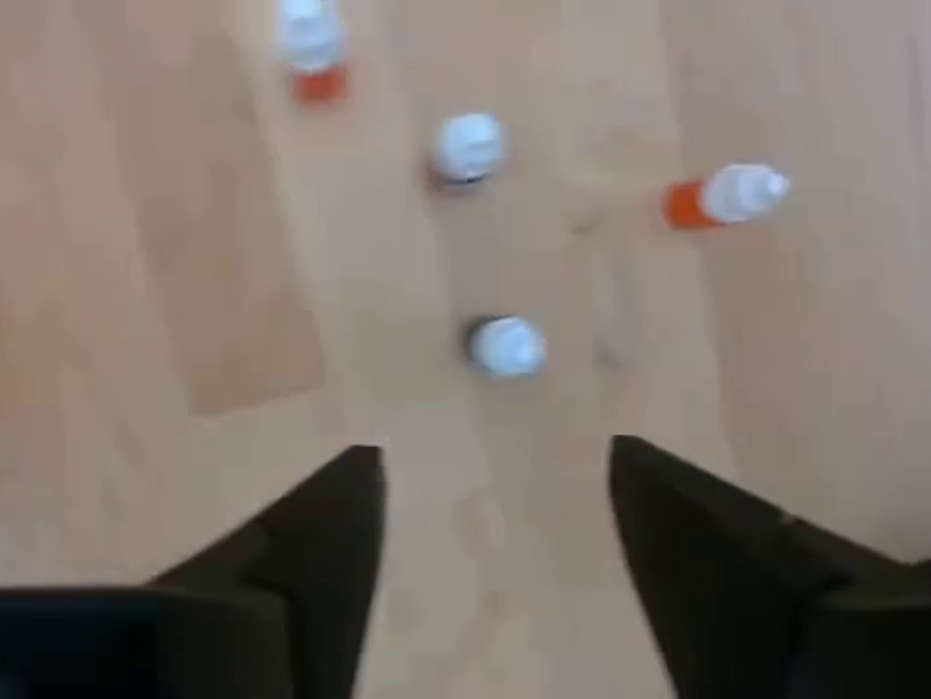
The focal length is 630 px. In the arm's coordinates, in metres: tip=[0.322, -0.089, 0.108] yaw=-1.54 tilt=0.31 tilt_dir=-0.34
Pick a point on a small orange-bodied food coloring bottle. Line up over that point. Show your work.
Small orange-bodied food coloring bottle: pixel (728, 200)
Spot straight below the gripper: (436, 387)
Error right in the image ≈ 0.085 m
Error up in the image ≈ 0.059 m
Image right, in the arm's axes = (cos(yaw), sin(yaw)) = (cos(-1.54), sin(-1.54)) = (0.031, -1.000)
Image up, in the arm's axes = (-sin(yaw), cos(yaw)) = (1.000, 0.031)
Move = error right × image right + error up × image up = 0.085 × (0.031, -1.000) + 0.059 × (1.000, 0.031) = (0.062, -0.083) m
Target = tip + move = (0.322, -0.089) + (0.062, -0.083) = (0.384, -0.172) m
Distance to move = √(0.062² + (-0.083)²) = 0.104 m
Lined up already (within 0.02 m)? 0.104 ≥ 0.02, so no
